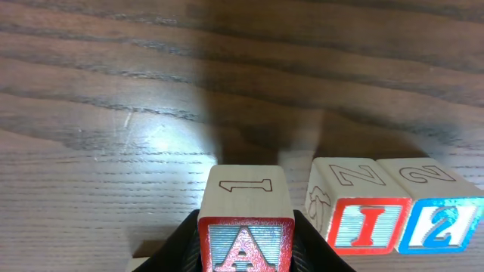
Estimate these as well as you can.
the red-edged block located at (375, 231) breadth ... 3 centimetres
3D distance between the cube located at (446, 214) and the red-edged block located at (375, 231) ... 3 centimetres
the cube located at (446, 214) depth ... 9 centimetres
